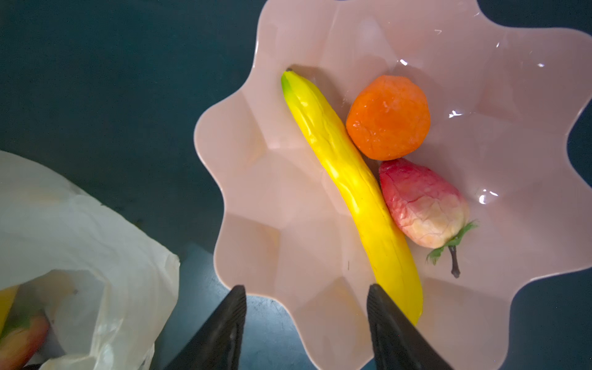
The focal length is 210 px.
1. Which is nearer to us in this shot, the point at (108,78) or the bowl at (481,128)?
the bowl at (481,128)
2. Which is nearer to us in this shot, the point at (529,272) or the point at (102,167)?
the point at (529,272)
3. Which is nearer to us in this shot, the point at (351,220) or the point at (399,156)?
the point at (399,156)
